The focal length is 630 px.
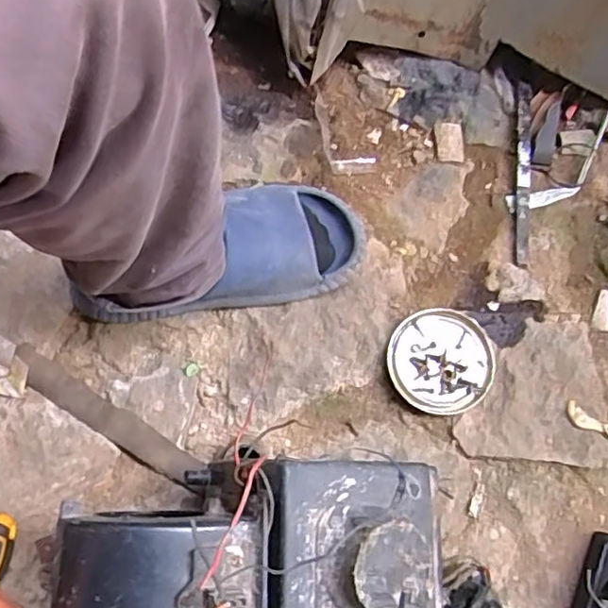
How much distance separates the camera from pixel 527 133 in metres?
0.71

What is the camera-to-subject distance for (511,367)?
2.072ft

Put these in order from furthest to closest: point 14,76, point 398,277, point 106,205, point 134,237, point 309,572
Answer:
point 398,277 > point 309,572 > point 134,237 > point 106,205 > point 14,76

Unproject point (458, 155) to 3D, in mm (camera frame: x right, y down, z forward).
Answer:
(169, -163, 715)

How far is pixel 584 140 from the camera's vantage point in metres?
0.72

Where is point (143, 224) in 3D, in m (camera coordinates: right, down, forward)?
(-0.083, -0.041, 0.328)

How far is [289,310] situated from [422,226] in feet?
0.58

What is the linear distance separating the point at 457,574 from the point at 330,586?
0.19 metres

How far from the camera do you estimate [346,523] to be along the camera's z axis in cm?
43.1

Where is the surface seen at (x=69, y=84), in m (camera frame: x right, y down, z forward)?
(-0.065, -0.060, 0.175)

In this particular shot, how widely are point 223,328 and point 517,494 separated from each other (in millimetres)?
324

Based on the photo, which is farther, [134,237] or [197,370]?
[197,370]

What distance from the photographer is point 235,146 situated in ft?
2.25

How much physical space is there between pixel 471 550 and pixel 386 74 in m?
0.51

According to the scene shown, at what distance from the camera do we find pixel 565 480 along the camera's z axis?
60.6 cm

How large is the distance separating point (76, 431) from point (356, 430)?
0.27 meters

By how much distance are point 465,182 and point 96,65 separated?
57.8cm

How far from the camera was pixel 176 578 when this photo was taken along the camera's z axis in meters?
0.39

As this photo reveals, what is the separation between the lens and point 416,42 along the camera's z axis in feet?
2.33

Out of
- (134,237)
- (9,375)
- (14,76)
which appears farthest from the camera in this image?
(9,375)

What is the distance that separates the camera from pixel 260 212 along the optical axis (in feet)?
1.97
